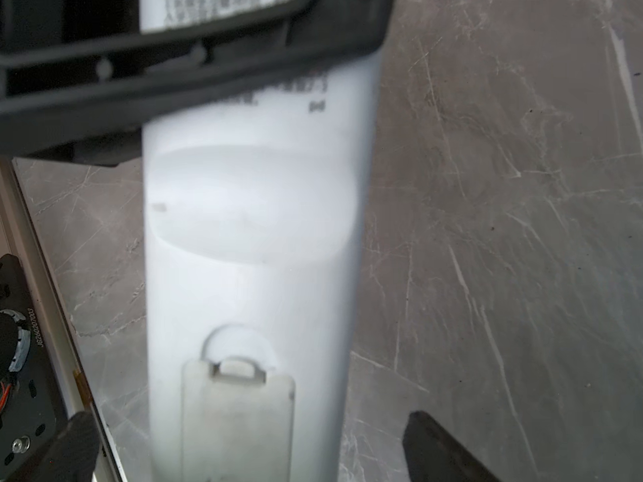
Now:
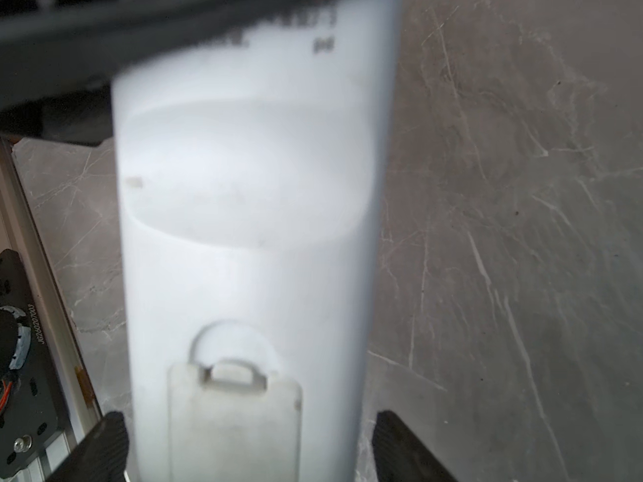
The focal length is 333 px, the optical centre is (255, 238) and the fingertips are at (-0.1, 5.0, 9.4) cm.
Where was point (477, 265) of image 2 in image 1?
[457, 275]
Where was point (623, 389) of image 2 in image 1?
[585, 390]
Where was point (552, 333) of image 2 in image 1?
[523, 339]
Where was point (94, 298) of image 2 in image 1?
[93, 303]
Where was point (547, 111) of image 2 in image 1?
[520, 136]
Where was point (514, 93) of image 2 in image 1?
[491, 118]
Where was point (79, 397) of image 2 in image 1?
[77, 399]
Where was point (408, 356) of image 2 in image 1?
[394, 359]
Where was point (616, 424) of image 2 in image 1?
[578, 421]
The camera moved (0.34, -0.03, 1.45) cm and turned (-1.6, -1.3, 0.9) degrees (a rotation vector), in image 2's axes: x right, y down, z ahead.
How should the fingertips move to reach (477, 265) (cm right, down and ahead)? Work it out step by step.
Match in image 1: (457, 275)
Lens distortion: small
Without the rotation = (457, 275) rotated by (1.6, 1.3, -0.9) degrees = (467, 263)
Disparity in x = 467 − 477 = -10 px
Pixels from centre = 467 − 255 = 212 px
Depth = (focal length × move right − pixels from centre × move ahead) ÷ disparity = (333 × 0.34 − 212 × 1.45) ÷ (-10) = (113.22 − 307.4) ÷ (-10) = -194.18 ÷ (-10) = 19.4 cm
Right of the camera = (x − centre x) × depth ÷ focal length = (477 − 255) × 19.4 ÷ 333 = 12.9 cm
Down from the camera = (y − centre y) × depth ÷ focal length = (265 − 238) × 19.4 ÷ 333 = 1.6 cm
From the fingertips = (right, down, depth) − fingertips = (12.9, 1.6, 19.4) − (-0.1, 5.0, 9.4) = (13.0, -3.4, 10.0) cm
Would closing now pinch that exact spot? no
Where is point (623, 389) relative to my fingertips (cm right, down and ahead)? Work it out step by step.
Match in image 1: (585, 390)
Lens distortion: small
Without the rotation = (585, 390) rotated by (1.6, 1.3, -0.9) degrees = (598, 377)
Disparity in x = 598 − 623 = -25 px
Pixels from centre = 598 − 255 = 343 px
Depth = (focal length × move right − pixels from centre × move ahead) ÷ disparity = (333 × 0.34 − 343 × 1.45) ÷ (-25) = (113.22 − 497.35) ÷ (-25) = -384.13 ÷ (-25) = 15.4 cm
Right of the camera ≈ 17.1 cm
Down from the camera ≈ 6.6 cm
From the fingertips = (right, down, depth) − fingertips = (17.1, 6.6, 15.4) − (-0.1, 5.0, 9.4) = (17.2, 1.6, 6.0) cm
Would closing now pinch that exact spot? no
